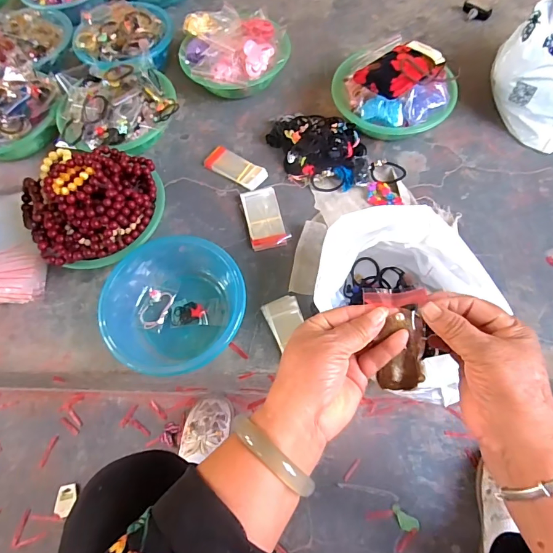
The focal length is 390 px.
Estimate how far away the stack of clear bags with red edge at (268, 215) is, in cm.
73.5
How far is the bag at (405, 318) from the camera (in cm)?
32.2
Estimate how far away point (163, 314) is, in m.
0.612
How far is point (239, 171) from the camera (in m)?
0.779
